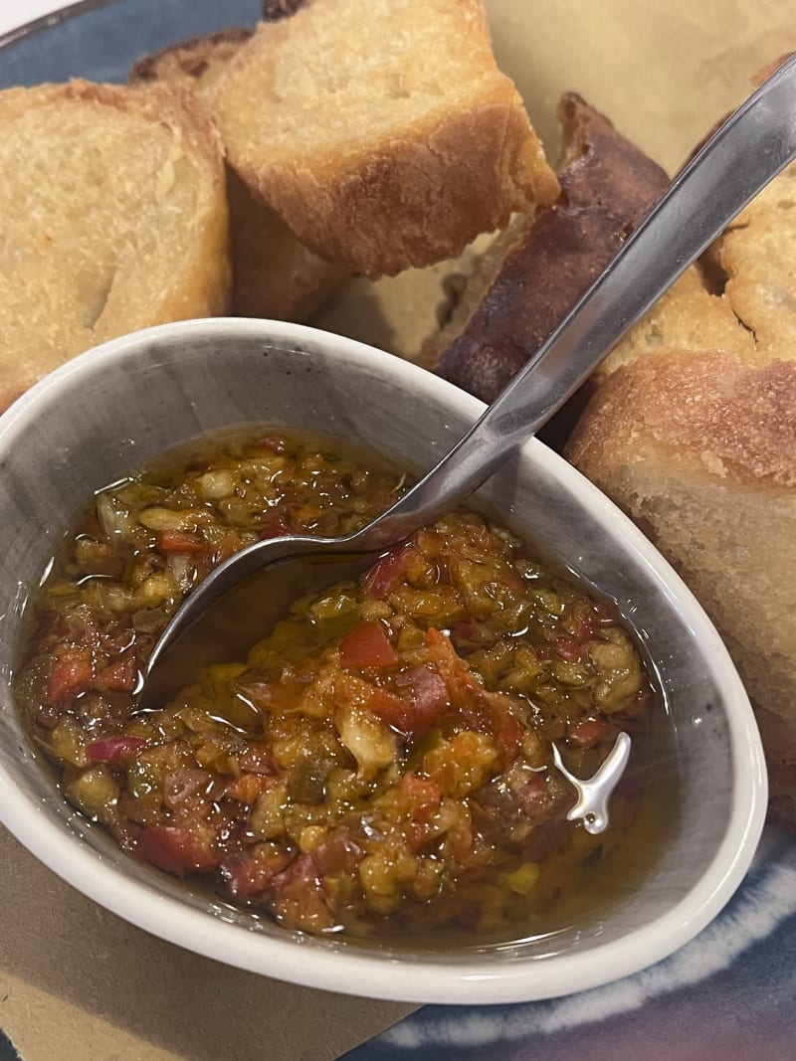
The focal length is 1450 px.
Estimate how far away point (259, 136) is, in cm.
21.3
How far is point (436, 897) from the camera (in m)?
0.163
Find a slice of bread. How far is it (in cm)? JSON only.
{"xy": [547, 256], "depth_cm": 21.0}
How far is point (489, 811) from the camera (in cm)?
16.7
